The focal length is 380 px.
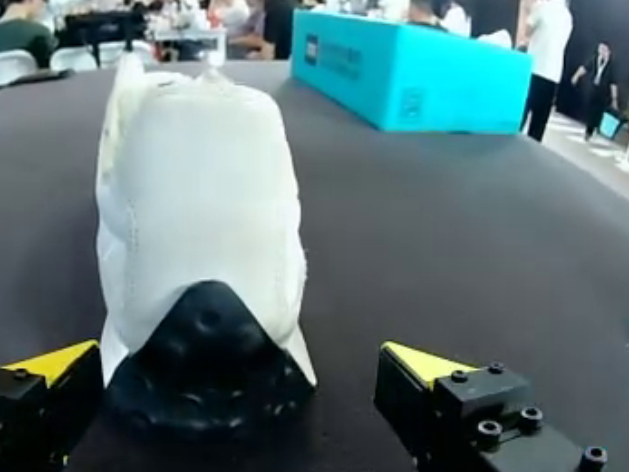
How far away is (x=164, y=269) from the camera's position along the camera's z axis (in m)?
0.096

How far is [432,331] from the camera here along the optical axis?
197mm

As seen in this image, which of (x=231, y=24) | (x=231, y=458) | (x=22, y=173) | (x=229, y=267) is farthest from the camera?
(x=231, y=24)

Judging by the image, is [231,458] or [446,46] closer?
[231,458]

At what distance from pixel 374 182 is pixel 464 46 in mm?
277

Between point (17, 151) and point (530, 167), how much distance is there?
63.5 cm

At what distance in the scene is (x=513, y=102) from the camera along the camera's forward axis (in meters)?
0.544

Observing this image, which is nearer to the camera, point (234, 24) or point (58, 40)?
point (58, 40)

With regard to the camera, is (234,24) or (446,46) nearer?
(446,46)

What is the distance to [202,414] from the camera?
4.78 inches

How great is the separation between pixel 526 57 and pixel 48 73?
0.998 m

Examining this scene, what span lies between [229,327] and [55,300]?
13.5 centimetres

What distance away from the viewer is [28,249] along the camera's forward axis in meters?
0.199

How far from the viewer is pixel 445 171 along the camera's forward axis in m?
0.390

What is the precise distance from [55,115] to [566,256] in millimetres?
637

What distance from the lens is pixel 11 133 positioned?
1.211 ft

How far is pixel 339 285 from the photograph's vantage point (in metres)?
0.221

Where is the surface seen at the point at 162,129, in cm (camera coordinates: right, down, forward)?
(-3.7, -2.6, 8.5)

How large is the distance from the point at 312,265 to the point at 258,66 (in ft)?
2.424

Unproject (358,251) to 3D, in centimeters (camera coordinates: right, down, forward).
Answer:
(2.9, 1.0, 25.2)

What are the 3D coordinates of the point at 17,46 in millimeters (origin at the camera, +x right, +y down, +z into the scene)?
(-1258, -827, 1130)

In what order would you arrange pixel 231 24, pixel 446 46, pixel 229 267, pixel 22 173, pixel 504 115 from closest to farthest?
pixel 229 267 → pixel 22 173 → pixel 446 46 → pixel 504 115 → pixel 231 24

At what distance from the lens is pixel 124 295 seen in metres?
0.103
